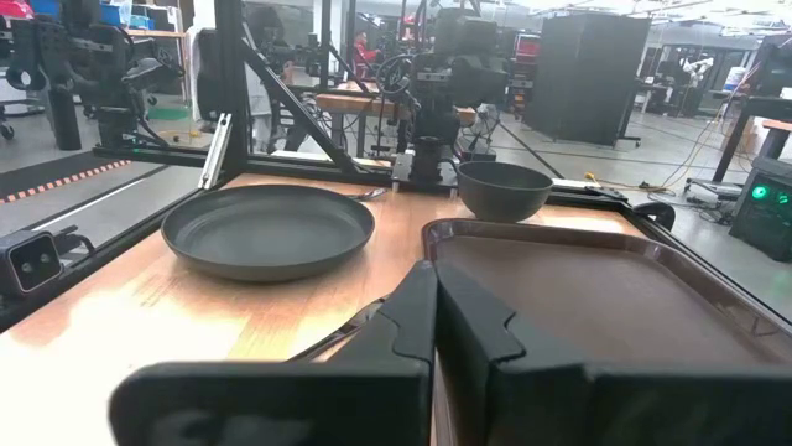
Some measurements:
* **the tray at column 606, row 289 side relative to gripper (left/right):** Right.
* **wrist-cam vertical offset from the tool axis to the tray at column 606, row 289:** Down by 7 inches.
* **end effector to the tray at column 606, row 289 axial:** 13 inches.
